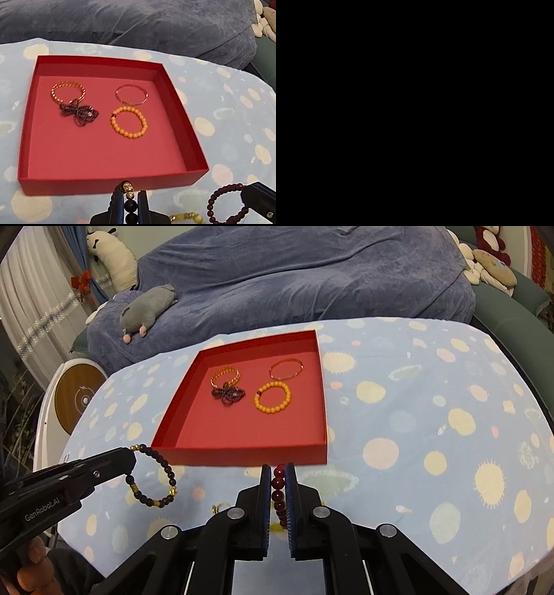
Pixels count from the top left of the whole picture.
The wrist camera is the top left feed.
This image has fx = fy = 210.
Question: Can you tell if the shallow red cardboard box at column 190, row 174 is more than 460 millimetres away from the camera?
Answer: no

Question: What is the distance between the camera and pixel column 195, row 105 in millimetres?
Answer: 442 millimetres

Question: Between pixel column 17, row 8 and pixel column 191, row 35, which is further from where the shot was taken?
Answer: pixel column 191, row 35

Question: What's the as-the-crow-flies distance from pixel column 115, row 106 to the shallow red cardboard box at column 190, row 174 in millimetres?
Answer: 175 millimetres

Question: the depth at pixel column 79, row 181 in millimetres?
Answer: 213 millimetres

Question: Where along the depth axis is pixel column 232, row 4, counting from the camera in millimetres?
Answer: 1169 millimetres

Question: Is pixel column 27, row 14 or is pixel column 115, row 106 the farther one from the camera?
Answer: pixel column 27, row 14

